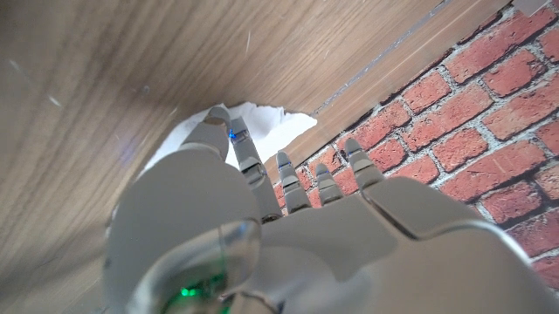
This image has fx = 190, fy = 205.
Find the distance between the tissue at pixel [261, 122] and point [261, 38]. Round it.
7cm

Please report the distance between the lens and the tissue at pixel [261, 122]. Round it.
17cm

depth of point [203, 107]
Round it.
11cm

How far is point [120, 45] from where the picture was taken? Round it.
7cm

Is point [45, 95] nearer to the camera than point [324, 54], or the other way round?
point [45, 95]

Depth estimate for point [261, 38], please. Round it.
10cm

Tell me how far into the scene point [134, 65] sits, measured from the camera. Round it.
8cm

